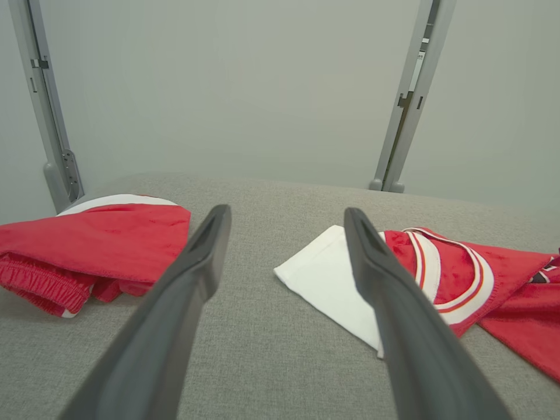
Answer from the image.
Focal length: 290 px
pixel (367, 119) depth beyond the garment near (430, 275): 0.520 m.
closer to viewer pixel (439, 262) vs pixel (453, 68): Pixel (439, 262).
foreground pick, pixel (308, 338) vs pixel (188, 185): Pixel (308, 338).
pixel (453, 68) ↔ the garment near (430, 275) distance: 0.694 m.
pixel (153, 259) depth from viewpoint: 0.264 m.
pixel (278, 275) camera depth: 0.300 m.
